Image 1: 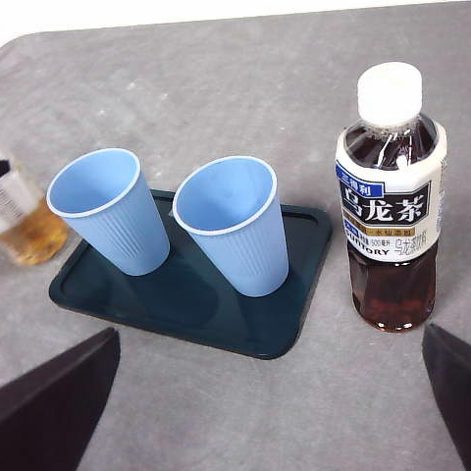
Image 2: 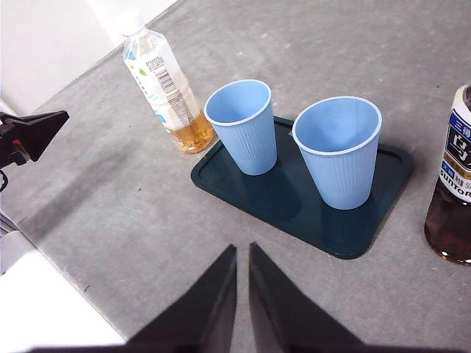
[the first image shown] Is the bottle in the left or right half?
right
